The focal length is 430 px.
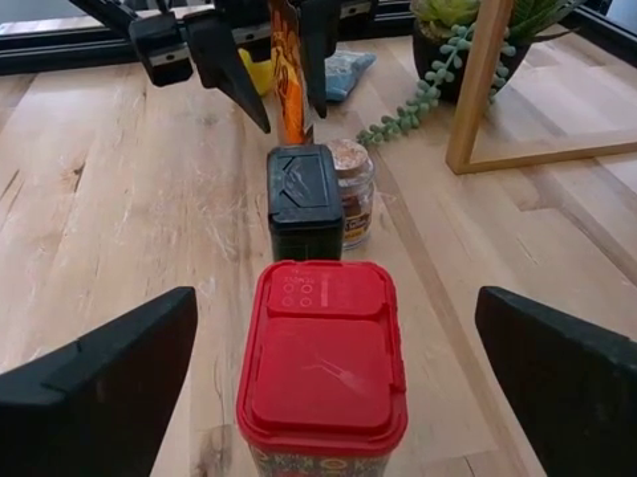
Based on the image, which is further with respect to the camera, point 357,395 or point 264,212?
point 264,212

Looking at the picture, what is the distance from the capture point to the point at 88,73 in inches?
18.08

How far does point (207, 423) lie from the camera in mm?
194

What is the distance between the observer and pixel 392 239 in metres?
0.28

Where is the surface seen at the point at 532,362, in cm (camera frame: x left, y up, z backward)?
(-4.3, -2.5, -8.8)

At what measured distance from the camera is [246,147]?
35.2 centimetres

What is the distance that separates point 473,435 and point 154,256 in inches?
7.95

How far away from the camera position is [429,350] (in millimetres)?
221

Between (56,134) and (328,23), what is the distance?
10.12 inches

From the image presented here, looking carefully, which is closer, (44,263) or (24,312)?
(24,312)

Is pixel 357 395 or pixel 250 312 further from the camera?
pixel 250 312

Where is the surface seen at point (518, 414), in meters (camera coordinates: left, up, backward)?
(-0.043, -0.038, -0.093)

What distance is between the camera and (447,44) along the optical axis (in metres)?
0.35

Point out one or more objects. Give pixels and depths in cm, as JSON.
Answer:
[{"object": "red tin", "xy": [323, 358], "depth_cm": 12.7}]

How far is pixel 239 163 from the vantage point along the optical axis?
1.105 ft

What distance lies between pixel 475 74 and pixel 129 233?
0.25 meters

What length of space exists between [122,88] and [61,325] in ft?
0.96

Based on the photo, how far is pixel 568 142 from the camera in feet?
1.12
